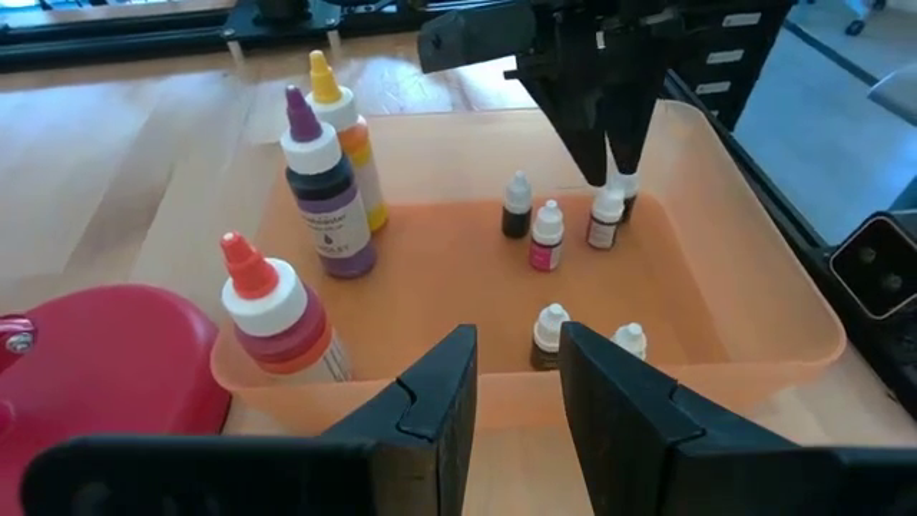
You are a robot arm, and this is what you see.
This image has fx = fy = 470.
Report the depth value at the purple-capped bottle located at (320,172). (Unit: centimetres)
23.3 centimetres
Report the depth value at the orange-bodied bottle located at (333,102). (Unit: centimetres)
25.1 centimetres
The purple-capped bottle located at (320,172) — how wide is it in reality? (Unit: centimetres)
3.2 centimetres
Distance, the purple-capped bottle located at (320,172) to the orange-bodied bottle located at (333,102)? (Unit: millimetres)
46 millimetres
